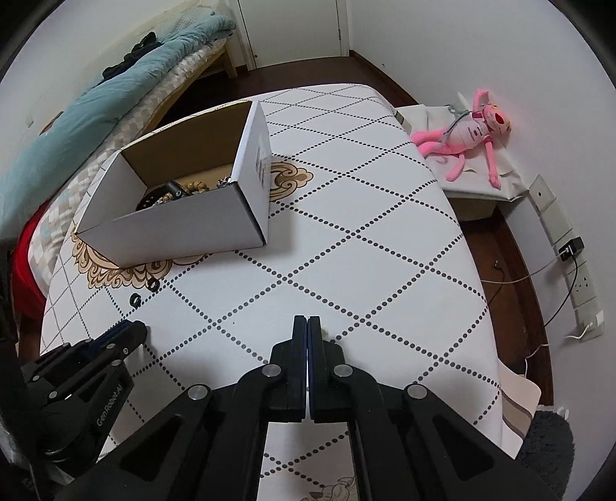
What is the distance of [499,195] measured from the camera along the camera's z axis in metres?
0.476

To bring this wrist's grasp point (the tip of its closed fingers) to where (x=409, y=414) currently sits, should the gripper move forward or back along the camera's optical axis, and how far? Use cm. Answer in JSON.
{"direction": "back", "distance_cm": 7.8}

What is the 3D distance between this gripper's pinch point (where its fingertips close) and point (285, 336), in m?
0.034

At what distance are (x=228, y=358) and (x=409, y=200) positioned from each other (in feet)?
0.641

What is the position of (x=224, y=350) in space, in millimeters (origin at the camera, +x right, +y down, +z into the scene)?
(-59, 64, 155)

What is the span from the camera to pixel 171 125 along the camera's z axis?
0.611ft

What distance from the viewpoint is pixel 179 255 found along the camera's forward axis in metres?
0.192

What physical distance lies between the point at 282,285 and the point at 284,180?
107 mm

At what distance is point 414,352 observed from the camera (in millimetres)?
138

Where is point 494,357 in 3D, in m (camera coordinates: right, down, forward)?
(0.139, 0.070, 0.123)

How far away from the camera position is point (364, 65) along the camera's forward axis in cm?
137.6

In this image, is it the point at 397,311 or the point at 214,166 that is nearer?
the point at 397,311

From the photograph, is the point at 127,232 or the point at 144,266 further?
the point at 144,266

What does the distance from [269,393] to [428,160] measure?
26.33 inches

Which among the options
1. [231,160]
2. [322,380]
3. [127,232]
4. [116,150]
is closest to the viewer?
[322,380]

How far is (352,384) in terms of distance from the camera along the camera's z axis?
65mm

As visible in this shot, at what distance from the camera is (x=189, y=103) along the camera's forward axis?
1.425m

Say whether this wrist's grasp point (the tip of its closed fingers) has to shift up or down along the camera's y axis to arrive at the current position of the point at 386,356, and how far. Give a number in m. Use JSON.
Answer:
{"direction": "down", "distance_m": 0.025}

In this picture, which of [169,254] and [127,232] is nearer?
[127,232]

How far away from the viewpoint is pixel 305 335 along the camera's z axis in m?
0.096

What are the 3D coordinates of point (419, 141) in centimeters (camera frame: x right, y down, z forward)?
(32.3, -34.3, 55.9)

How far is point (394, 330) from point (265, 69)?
228.1 cm

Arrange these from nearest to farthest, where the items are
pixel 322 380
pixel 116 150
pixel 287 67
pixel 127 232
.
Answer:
pixel 322 380, pixel 127 232, pixel 116 150, pixel 287 67

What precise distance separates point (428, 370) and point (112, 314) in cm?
28.4

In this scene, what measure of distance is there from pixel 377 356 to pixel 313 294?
0.062 meters

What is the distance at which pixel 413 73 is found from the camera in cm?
82.0

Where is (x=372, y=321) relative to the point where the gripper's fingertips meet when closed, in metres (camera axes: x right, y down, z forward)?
(0.043, 0.004, 0.023)
